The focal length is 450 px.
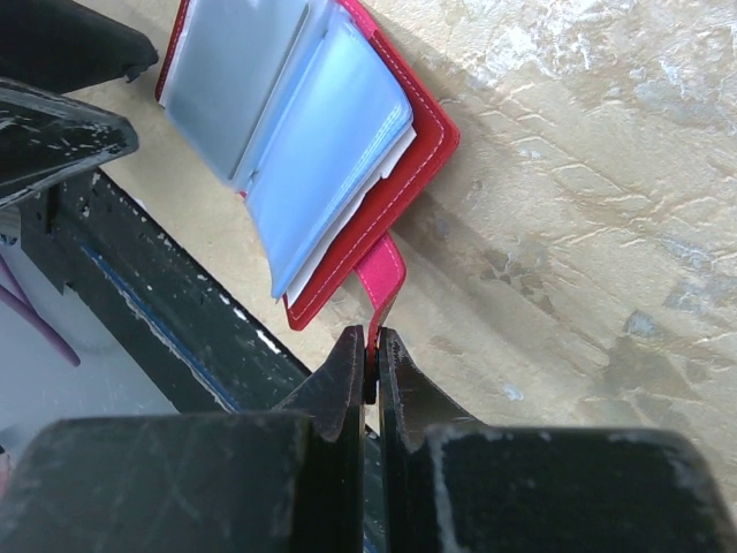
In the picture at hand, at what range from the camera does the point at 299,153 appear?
173 millimetres

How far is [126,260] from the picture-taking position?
0.30m

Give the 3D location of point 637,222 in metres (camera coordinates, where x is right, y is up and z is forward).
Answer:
(0.080, 0.019, 0.138)

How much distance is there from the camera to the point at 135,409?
349mm

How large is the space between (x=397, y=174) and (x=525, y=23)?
60 mm

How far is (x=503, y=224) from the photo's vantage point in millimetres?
160

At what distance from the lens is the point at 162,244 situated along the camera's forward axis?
10.77 inches

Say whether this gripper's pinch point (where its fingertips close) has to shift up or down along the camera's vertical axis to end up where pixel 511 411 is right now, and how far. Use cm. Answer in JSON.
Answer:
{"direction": "down", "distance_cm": 3.3}

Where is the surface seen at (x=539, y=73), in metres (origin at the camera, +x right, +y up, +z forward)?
(0.051, 0.066, 0.141)

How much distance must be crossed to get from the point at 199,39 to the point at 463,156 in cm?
13.0

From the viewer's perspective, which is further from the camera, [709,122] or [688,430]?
[688,430]

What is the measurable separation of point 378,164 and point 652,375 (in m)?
0.11

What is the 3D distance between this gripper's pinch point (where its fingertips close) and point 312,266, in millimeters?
39

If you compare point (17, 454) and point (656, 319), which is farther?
point (17, 454)

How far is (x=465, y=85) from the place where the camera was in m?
0.15

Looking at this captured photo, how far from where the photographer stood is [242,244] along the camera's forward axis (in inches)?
9.39

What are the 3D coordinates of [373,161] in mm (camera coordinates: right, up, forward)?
(-1, 38, 142)

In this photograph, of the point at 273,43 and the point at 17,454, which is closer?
the point at 273,43

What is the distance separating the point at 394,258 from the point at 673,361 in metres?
0.10

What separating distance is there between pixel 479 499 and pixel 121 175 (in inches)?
12.33

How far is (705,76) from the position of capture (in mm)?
120

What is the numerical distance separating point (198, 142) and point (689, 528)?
0.23 meters

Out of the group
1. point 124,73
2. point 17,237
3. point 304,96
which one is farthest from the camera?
point 17,237

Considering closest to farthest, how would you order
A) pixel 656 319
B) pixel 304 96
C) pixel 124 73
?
pixel 656 319 → pixel 304 96 → pixel 124 73

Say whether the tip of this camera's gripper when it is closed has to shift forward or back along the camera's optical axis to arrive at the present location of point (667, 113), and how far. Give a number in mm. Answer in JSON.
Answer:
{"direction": "back", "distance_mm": 23}

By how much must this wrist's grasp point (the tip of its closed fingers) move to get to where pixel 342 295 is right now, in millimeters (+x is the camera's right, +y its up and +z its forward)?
(-15, 12, 61)

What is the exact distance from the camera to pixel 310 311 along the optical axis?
178 millimetres
